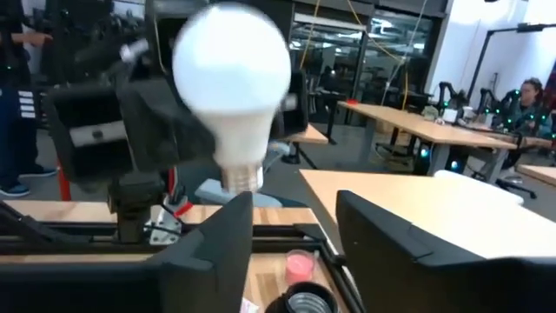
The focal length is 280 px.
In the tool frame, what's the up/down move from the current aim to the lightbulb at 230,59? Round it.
0.05 m up
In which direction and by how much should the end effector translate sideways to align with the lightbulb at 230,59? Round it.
0.03 m left
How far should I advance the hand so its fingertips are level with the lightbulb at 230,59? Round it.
about 0.03 m
